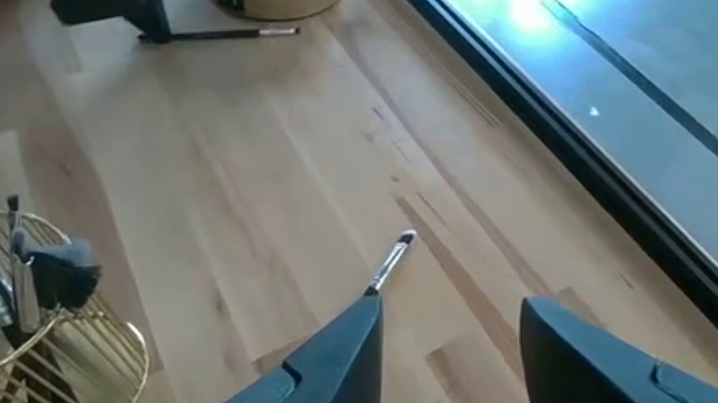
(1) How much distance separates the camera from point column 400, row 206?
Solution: Estimated at 38.4 cm.
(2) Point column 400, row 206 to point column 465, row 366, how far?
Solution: Just about 12.5 cm.
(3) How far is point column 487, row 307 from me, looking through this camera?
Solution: Its depth is about 33.5 cm.
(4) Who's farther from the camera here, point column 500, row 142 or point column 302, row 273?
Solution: Point column 500, row 142, it's more distant.
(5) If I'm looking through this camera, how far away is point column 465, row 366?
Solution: Maybe 31.1 cm.
